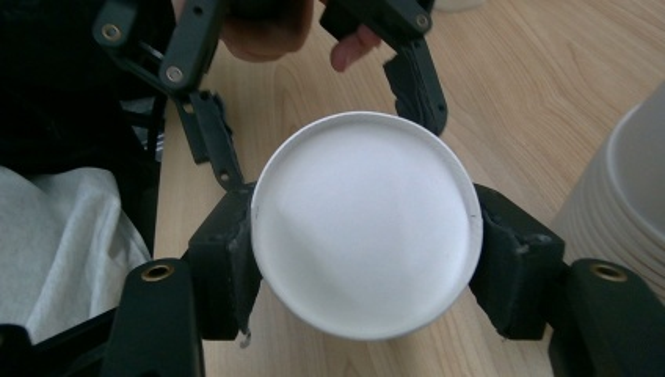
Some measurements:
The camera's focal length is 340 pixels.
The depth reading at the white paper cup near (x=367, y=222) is 8.1cm.
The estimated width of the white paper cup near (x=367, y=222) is 5.3cm.
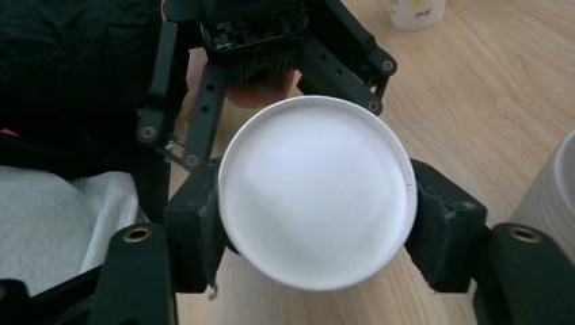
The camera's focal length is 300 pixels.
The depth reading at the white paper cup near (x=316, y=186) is 8.1cm.
